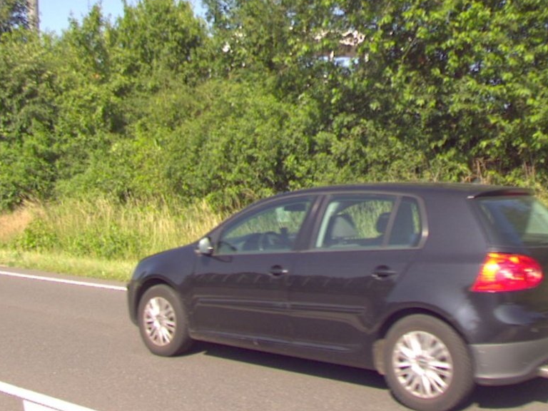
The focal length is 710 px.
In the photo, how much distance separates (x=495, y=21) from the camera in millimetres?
12114

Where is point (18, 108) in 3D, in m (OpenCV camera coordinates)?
(-7.41, -2.74, 20.66)

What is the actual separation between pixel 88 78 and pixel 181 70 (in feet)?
8.47

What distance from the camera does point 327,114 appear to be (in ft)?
47.4

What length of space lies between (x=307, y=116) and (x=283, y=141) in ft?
2.24

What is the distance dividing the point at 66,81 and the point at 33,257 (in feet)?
21.7

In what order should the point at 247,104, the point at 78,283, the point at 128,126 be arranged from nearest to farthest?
the point at 78,283 < the point at 247,104 < the point at 128,126

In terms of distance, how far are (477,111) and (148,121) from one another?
899cm

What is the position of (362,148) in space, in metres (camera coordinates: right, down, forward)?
(1.70, -1.07, 13.55)

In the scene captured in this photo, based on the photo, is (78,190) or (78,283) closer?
(78,283)

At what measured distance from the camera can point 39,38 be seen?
24777 millimetres

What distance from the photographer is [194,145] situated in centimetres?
1903

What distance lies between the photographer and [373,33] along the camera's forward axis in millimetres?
14325

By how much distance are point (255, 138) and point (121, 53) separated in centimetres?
666

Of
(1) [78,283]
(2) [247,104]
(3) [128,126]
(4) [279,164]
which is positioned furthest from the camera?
(3) [128,126]

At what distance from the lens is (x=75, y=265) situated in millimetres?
13211

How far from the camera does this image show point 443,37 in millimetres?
14032

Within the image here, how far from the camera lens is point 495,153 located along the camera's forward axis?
1208cm

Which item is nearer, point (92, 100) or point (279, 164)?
point (279, 164)

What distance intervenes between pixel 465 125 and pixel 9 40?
18552 millimetres

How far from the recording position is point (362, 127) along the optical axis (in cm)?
1340

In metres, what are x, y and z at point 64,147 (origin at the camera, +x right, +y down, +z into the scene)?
(-5.94, -1.62, 20.28)

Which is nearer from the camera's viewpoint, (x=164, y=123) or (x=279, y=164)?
(x=279, y=164)
